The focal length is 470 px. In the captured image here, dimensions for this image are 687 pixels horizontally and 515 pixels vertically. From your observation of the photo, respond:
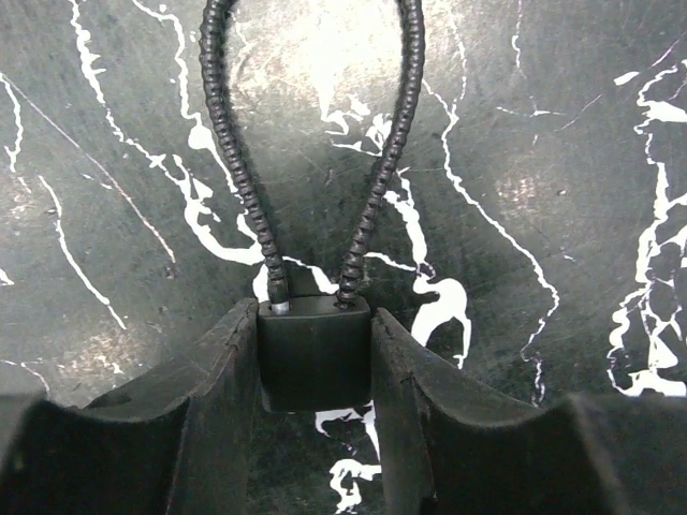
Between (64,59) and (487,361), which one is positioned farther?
(487,361)

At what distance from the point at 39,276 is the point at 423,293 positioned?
125 mm

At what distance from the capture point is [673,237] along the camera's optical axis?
14.9 centimetres

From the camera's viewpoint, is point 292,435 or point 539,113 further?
point 292,435

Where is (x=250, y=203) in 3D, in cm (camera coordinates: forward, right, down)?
(13.8, -2.8, -1.6)

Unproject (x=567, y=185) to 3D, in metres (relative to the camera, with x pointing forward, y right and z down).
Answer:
(0.144, 0.068, -0.022)

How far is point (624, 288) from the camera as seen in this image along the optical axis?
0.15 m

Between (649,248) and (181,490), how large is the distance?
152 millimetres

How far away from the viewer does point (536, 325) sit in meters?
0.15

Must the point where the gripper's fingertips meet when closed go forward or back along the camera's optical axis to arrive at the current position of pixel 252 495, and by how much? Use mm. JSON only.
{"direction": "forward", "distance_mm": 19}

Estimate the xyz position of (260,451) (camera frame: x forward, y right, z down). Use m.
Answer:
(0.164, -0.030, 0.070)

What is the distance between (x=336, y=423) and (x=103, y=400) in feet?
0.33

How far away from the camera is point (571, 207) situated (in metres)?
0.15

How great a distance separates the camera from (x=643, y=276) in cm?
15.2

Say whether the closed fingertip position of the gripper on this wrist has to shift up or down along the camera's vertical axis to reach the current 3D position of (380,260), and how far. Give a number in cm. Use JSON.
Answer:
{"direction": "up", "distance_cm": 1.8}

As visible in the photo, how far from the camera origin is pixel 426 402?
0.241 ft

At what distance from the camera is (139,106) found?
0.13 metres

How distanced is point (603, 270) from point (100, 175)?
0.527 ft

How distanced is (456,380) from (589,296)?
0.09m

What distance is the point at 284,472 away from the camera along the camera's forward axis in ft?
0.55

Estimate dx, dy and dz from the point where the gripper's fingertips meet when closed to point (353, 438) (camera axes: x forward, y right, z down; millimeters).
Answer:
(15, 13, 45)

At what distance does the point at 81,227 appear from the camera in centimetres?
14.2

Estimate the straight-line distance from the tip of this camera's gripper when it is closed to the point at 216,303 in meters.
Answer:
0.03

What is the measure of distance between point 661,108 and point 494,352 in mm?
88
